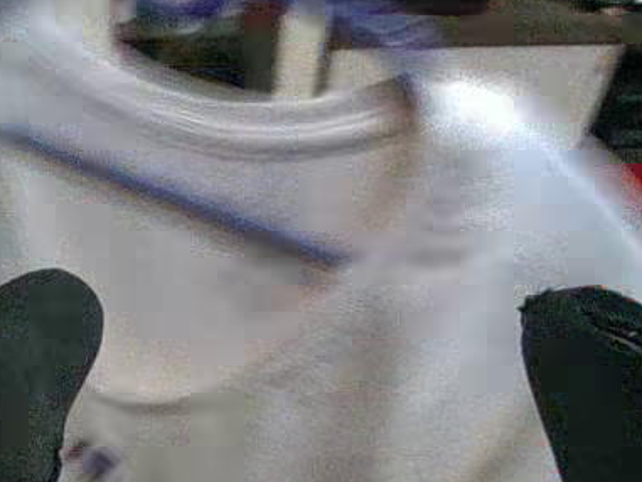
Looking through the camera, the point at (270, 280) is about ten inches away.
The range from the camera to the point at (302, 233) is nine inches.
In the depth comparison of the point at (31, 120) and the point at (27, 457), the closer one is the point at (27, 457).
Measured from the camera, the point at (275, 187) is nine inches away.
The picture puts the point at (7, 192) at a depth of eleven inches.
The distance from the camera to the point at (317, 427) is ten inches.
The straight-line distance between the point at (7, 192) and the point at (275, 187) is five inches.
